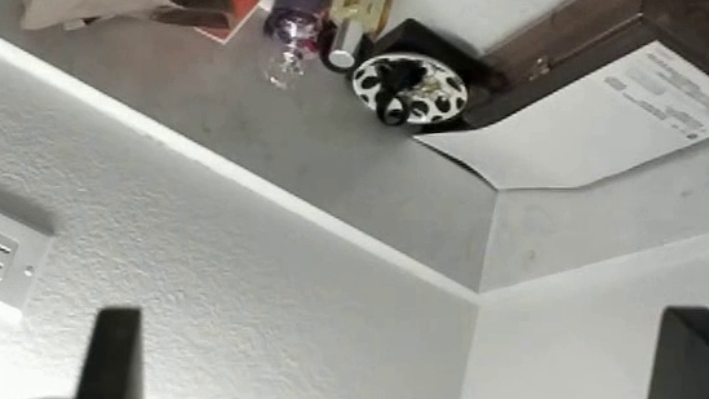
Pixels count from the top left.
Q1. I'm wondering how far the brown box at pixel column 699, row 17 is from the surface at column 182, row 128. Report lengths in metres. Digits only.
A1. 0.386

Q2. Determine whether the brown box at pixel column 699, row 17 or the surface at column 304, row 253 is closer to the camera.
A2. brown box at pixel column 699, row 17

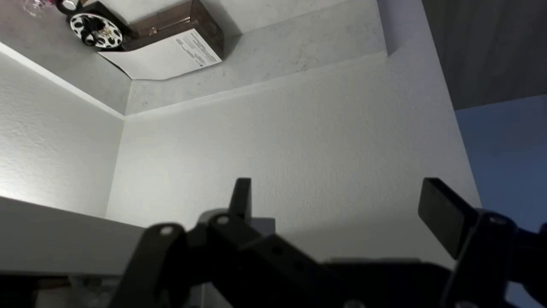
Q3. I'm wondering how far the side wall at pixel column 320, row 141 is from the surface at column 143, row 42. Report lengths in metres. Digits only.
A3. 0.438

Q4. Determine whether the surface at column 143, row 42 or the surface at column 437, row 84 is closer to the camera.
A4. surface at column 437, row 84

